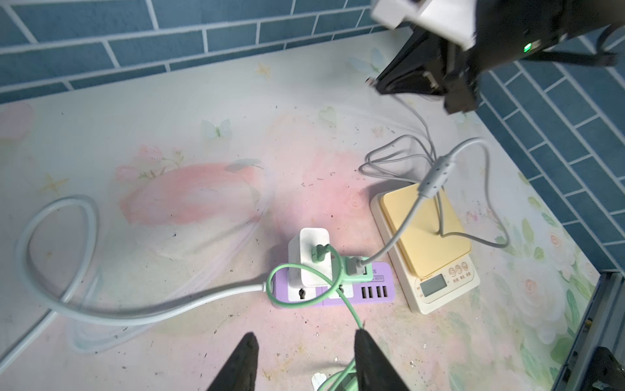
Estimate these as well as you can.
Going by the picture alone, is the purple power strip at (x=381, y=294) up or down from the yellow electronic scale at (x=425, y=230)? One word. down
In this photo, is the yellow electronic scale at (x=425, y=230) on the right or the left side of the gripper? right
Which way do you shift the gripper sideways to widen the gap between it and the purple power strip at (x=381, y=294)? left
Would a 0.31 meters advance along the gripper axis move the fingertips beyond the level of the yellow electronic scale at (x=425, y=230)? yes
